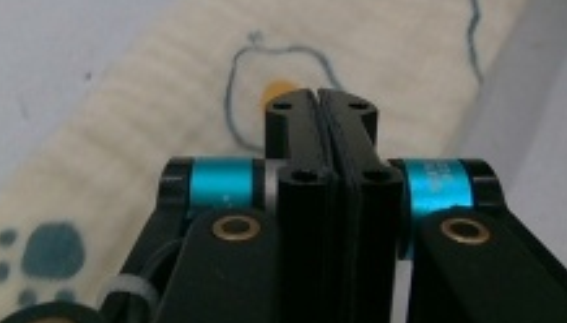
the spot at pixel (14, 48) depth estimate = 0.138 metres
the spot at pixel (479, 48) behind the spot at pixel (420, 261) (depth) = 0.066 metres
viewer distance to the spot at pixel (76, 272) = 0.089 metres
